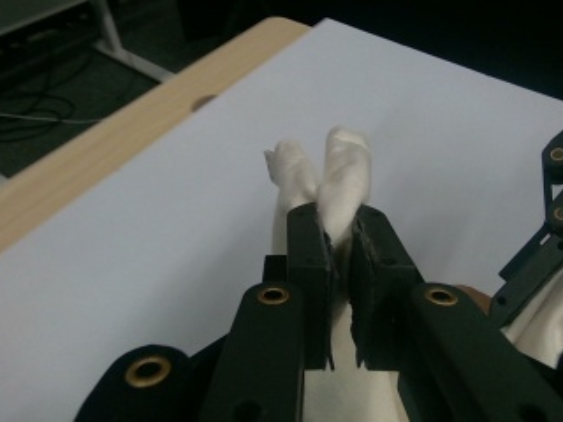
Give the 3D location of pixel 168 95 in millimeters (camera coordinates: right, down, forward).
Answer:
(-144, -148, 495)

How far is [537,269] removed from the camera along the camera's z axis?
0.12 meters

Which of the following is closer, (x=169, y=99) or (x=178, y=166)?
(x=178, y=166)

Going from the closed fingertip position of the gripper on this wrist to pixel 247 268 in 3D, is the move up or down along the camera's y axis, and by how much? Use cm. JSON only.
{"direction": "down", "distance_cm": 4.0}

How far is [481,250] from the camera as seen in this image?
325 mm

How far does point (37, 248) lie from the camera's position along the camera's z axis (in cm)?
32.9

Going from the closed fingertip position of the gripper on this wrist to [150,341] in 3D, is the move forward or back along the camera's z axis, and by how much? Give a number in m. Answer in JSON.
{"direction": "forward", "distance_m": 0.171}

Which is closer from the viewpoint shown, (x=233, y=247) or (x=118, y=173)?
(x=233, y=247)

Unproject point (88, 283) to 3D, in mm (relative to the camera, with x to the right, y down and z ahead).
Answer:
(-152, 58, 309)

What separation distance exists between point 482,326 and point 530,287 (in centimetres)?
7.1

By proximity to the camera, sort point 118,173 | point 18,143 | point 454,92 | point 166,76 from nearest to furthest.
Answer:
point 118,173, point 454,92, point 18,143, point 166,76

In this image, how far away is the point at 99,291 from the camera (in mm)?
306

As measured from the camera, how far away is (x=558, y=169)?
125 millimetres

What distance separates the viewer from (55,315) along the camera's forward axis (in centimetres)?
29.3

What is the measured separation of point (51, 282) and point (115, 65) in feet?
5.45

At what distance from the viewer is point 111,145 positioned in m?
0.44

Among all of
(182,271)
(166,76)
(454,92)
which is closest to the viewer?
(182,271)

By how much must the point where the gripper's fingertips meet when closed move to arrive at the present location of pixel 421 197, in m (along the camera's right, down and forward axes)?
(0.121, -0.020, 0.250)

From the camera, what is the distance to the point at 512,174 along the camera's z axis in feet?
1.25

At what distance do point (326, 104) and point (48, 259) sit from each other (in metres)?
0.32

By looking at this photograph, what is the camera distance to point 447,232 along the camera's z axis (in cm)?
33.7

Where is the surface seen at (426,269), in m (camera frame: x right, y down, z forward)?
(0.122, 0.049, 0.315)

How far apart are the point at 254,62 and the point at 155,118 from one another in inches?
6.64

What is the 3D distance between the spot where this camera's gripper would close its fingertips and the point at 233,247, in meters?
0.23

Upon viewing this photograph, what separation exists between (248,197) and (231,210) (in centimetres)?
2.1

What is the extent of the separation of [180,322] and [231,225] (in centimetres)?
9.4

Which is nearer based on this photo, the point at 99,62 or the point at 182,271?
the point at 182,271
